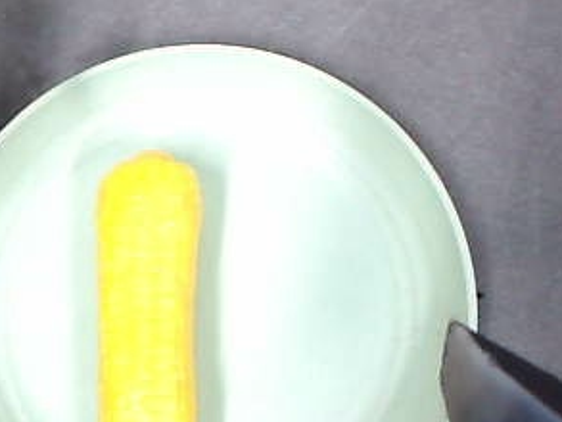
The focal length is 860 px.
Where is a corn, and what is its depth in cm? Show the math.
Position in the image: (150, 342)
Opposite edges: (96, 348), (194, 348)
Size in the image = 194 - 96 = 98 px
True size ≈ 3.4 cm
Distance = focal length · true size / size in the image = 860 · 3.4 / 98 = 29.8 cm
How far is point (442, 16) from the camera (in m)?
0.377
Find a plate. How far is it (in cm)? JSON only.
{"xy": [367, 259], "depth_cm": 33.9}
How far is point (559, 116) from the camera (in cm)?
35.8
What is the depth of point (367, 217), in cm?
34.2
